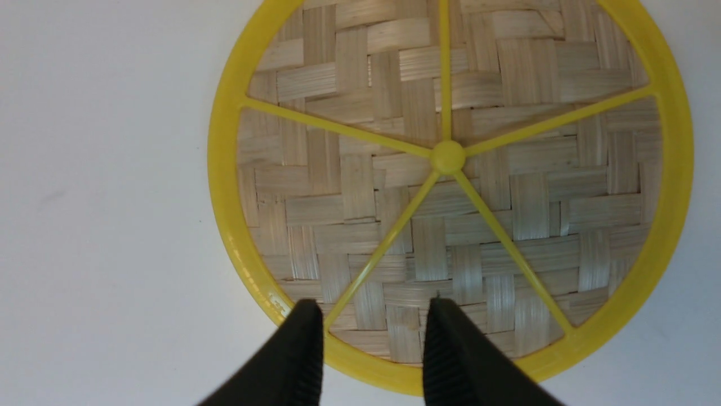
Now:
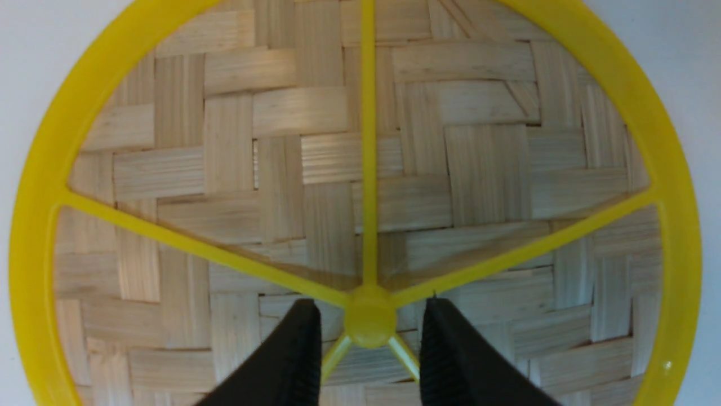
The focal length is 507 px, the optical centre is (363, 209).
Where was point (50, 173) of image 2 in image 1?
[236, 86]
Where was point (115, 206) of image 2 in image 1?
[278, 104]
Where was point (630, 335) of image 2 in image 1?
[638, 191]
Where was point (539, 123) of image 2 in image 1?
[563, 38]
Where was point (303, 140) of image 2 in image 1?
[400, 53]
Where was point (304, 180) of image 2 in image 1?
[401, 79]
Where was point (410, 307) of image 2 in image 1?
[474, 160]
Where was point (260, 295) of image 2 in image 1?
[372, 156]
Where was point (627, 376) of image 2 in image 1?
[638, 223]
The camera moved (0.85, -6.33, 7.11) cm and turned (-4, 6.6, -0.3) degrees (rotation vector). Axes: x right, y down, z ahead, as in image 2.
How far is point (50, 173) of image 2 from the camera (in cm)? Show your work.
Match in image 1: (236, 86)
Lens distortion: small
Without the rotation = (236, 86) rotated by (4, -6.6, 0.3) degrees = (169, 42)
Parallax in y = 42 - 173 = -131 px
Pixels from centre = 42 - 209 = -167 px
Depth = (focal length * move down - pixels from centre * move ahead) / parallax = (507 * (-6.33) - (-167) * 7.11) / (-131) = (-3209.31 - (-1187.37)) / (-131) = -2021.94 / (-131) = 15.4 cm
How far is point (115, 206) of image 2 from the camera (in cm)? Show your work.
Match in image 1: (278, 104)
Lens distortion: small
Without the rotation = (278, 104) rotated by (4, -6.6, 0.3) degrees = (215, 62)
Parallax in y = 62 - 206 = -144 px
Pixels from centre = 62 - 209 = -147 px
Depth = (focal length * move down - pixels from centre * move ahead) / parallax = (507 * (-6.33) - (-147) * 7.11) / (-144) = (-3209.31 - (-1045.17)) / (-144) = -2164.14 / (-144) = 15.0 cm
